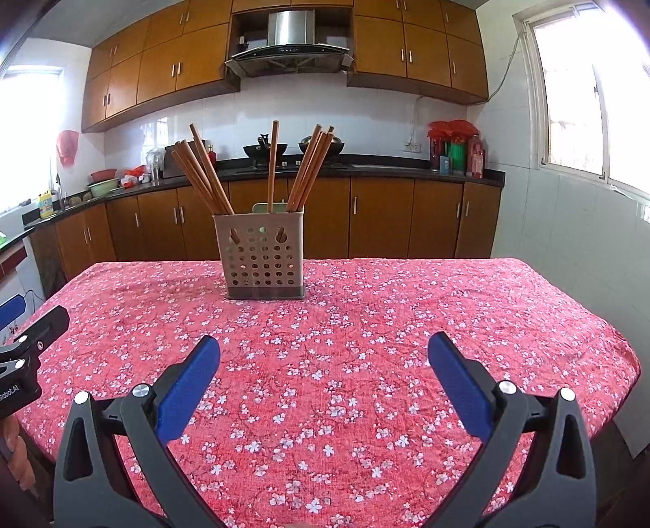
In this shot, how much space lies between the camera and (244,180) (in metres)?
1.448

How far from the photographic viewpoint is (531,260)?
4.095 ft

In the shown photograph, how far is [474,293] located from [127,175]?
266.0cm

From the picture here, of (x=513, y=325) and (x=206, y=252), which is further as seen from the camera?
(x=206, y=252)

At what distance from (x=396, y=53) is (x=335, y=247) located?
1526 millimetres

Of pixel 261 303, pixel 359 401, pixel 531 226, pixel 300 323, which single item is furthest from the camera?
pixel 531 226

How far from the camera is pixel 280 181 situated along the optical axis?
4.812ft

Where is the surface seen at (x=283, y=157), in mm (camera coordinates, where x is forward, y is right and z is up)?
(1795, -317, 822)

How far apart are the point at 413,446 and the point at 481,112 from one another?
2.386m

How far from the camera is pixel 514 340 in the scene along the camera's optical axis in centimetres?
28.0

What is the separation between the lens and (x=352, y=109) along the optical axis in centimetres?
178.5

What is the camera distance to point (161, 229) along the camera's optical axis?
1533mm

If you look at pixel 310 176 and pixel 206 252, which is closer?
pixel 310 176

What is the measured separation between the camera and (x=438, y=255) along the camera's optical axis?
1708 mm

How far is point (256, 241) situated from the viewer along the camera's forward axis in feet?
1.177

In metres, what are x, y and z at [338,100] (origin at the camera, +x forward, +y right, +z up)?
(1.752, 0.116, 1.347)

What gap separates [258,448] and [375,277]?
370 mm
